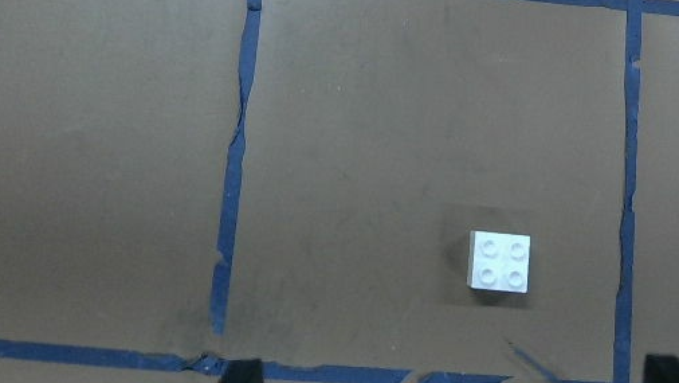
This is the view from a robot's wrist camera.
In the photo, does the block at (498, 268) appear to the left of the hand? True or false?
false
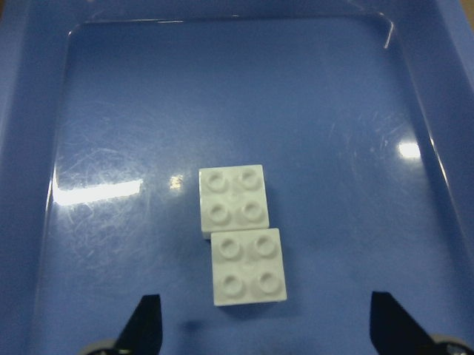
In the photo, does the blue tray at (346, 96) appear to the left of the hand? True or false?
false
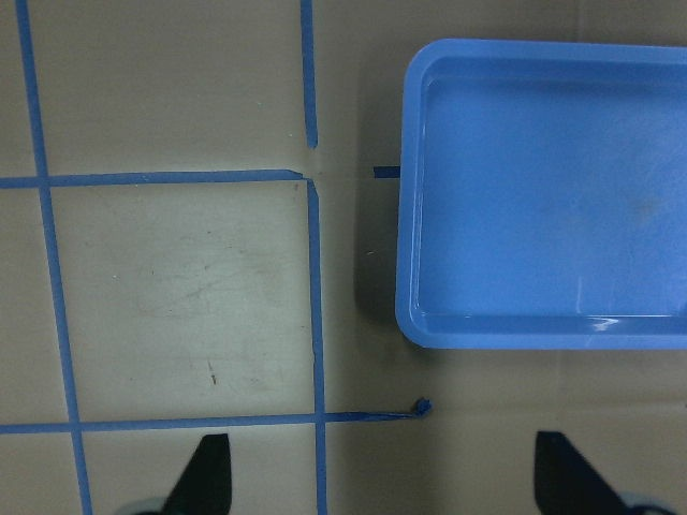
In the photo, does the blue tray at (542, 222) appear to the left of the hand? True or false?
false
